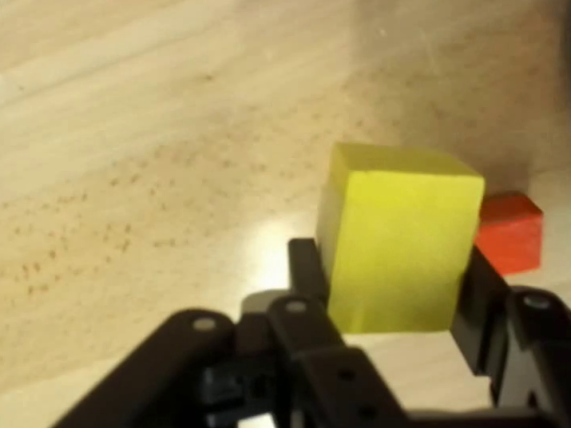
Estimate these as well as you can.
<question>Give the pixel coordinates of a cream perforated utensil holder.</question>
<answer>This photo doesn't show any cream perforated utensil holder.</answer>
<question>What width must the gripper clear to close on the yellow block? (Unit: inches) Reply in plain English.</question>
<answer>Around 1.6 inches across.</answer>
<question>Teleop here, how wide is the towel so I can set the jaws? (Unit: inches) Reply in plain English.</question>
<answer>I don't see any towel in this image.</answer>
